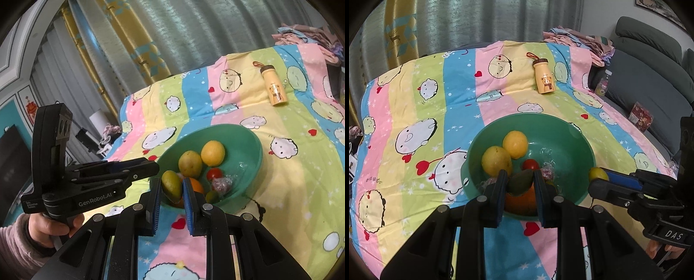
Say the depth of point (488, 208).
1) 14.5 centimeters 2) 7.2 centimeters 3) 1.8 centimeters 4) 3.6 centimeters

2

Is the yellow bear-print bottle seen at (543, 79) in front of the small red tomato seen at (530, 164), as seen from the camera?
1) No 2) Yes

1

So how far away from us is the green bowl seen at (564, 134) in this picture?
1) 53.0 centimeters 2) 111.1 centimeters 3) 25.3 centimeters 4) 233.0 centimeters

3

